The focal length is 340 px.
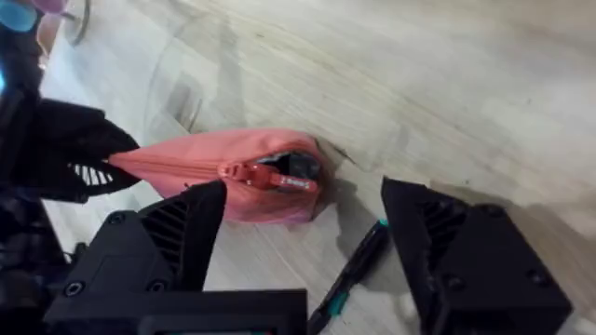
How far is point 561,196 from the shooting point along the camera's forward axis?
20.2 centimetres

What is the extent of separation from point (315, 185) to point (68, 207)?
59.6 cm

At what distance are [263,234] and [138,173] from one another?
13.1 centimetres

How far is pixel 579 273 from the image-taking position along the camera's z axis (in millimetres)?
192

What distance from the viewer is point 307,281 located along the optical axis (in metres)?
0.302

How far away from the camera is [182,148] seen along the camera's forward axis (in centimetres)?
29.9

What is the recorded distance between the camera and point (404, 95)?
26.8 centimetres

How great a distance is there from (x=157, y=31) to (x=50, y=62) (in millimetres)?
452

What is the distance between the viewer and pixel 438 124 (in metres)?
0.250

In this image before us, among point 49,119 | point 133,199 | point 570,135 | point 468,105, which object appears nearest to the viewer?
point 570,135

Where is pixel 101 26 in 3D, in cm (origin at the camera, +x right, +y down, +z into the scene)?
(-37.3, -25.3, 63.0)

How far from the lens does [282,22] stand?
357 mm

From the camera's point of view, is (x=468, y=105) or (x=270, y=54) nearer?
(x=468, y=105)

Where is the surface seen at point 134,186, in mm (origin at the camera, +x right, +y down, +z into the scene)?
(-245, 35, 498)

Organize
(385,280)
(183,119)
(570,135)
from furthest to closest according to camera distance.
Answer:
(183,119) > (385,280) > (570,135)

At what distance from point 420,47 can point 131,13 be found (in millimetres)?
505

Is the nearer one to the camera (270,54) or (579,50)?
(579,50)

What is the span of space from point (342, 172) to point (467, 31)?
0.466 ft

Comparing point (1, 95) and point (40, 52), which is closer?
point (1, 95)

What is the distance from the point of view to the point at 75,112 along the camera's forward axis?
328mm

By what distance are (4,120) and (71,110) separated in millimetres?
54

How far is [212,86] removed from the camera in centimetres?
41.3

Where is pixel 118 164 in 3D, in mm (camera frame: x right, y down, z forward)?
(-178, 1, 330)
